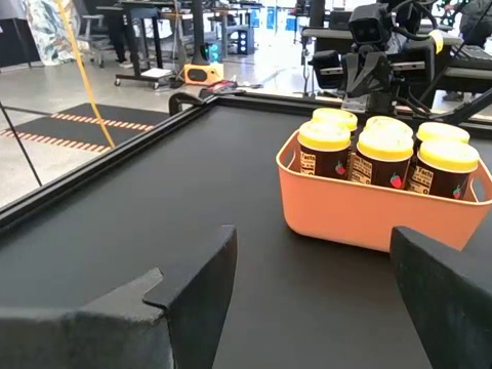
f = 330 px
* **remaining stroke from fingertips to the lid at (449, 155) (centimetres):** 18
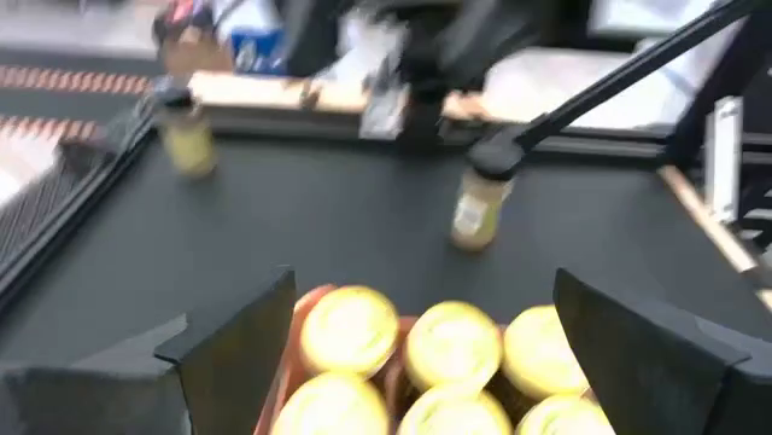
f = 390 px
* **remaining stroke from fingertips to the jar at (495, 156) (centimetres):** 26
